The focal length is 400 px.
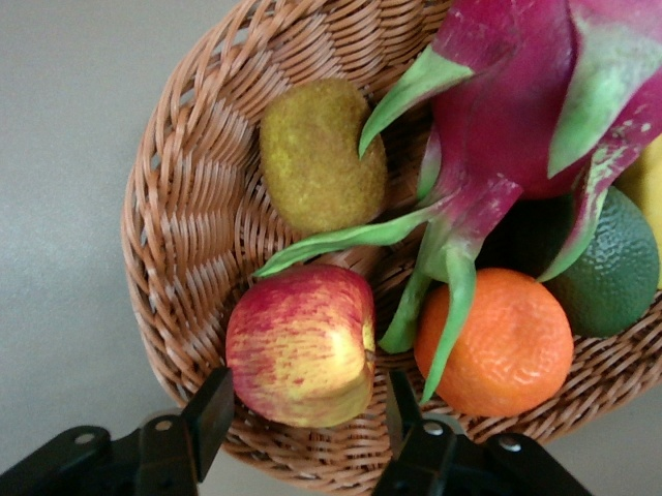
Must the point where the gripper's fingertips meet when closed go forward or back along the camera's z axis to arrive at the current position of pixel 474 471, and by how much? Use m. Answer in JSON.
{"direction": "back", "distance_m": 0.061}

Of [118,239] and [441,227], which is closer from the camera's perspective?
[441,227]

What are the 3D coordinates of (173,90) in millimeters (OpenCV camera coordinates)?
(-60, -61, 149)

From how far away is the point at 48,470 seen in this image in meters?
0.092

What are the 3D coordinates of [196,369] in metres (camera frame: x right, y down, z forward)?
(-0.059, 0.050, 0.172)

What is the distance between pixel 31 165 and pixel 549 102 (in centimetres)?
24.0

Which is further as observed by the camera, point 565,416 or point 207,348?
point 565,416

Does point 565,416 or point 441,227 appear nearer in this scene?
point 441,227

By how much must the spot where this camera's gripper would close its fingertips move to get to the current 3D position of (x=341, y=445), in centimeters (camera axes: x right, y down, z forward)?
(1.4, 3.3, 3.2)

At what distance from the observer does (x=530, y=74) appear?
0.131 metres

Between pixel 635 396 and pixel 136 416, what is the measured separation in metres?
0.276

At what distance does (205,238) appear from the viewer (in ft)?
0.603

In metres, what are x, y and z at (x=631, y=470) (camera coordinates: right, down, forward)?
(0.215, 0.158, 0.288)

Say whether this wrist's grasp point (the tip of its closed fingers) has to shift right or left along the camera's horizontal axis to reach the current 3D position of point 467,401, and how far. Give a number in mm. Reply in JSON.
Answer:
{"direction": "right", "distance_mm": 70}

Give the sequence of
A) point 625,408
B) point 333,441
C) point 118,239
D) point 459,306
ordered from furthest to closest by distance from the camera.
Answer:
point 625,408, point 118,239, point 333,441, point 459,306

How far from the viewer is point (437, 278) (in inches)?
6.89

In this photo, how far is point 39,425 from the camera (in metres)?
0.230

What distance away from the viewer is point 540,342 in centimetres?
16.9

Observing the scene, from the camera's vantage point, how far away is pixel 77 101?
0.666ft

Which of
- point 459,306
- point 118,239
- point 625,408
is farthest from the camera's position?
point 625,408

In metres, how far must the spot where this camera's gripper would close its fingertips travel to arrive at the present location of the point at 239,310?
0.048

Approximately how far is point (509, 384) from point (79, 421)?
0.774 feet

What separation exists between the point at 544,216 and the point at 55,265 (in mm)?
251

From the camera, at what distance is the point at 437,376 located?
16.6cm

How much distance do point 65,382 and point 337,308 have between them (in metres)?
0.178

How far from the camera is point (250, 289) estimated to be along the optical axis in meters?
0.176

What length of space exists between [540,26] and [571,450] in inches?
11.00
